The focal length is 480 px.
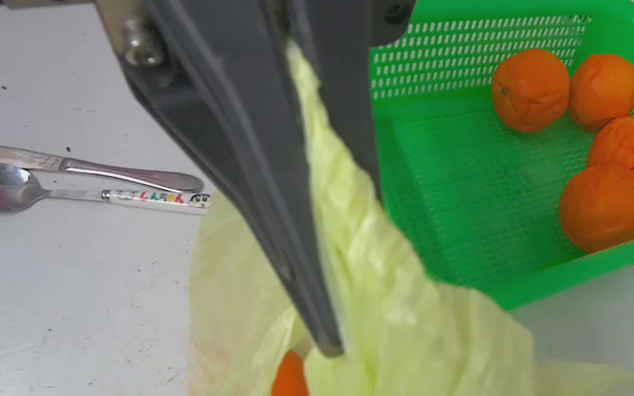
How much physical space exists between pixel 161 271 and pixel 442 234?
0.768 ft

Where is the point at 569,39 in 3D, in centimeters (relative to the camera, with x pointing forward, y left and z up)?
(50.3, -28.3, 16.5)

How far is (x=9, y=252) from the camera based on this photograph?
1.229 feet

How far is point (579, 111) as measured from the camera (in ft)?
1.598

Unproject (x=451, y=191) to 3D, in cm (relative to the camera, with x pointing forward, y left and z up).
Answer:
(45.1, -13.4, 0.5)

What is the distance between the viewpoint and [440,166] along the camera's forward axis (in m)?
0.467

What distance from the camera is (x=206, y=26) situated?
0.235 ft

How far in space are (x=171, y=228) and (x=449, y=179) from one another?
25.3 centimetres

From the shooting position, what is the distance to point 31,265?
0.371 m

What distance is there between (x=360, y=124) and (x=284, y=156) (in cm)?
1.5

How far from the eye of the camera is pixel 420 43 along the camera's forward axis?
0.451 m

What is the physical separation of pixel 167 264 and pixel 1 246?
108mm

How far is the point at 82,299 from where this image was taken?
36.1cm

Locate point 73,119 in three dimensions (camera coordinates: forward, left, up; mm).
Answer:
(438, 193, 58)

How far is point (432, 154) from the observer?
473 mm

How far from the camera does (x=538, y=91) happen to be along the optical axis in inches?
17.73

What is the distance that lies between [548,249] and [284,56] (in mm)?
428
